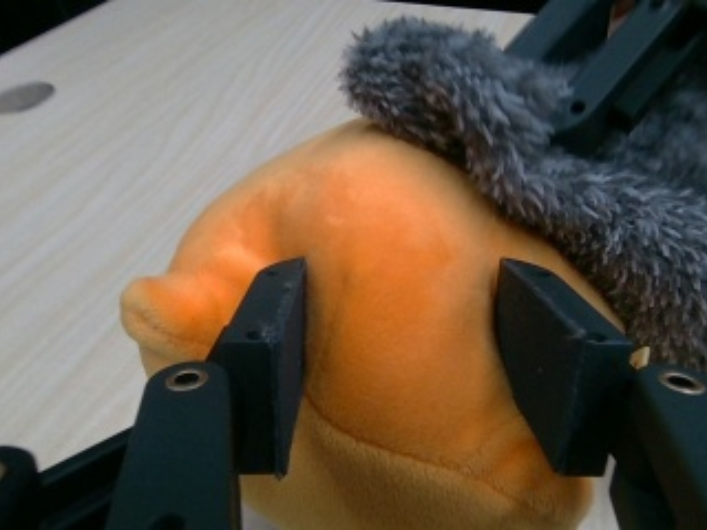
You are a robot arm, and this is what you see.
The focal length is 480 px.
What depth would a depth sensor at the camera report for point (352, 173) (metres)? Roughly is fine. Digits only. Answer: 0.10
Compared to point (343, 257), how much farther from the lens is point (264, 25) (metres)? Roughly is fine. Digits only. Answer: 0.35
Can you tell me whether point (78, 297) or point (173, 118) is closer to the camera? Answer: point (78, 297)
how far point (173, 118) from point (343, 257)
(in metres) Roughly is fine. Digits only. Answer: 0.29
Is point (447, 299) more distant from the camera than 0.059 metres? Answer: yep
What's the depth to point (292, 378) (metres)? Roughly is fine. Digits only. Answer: 0.08
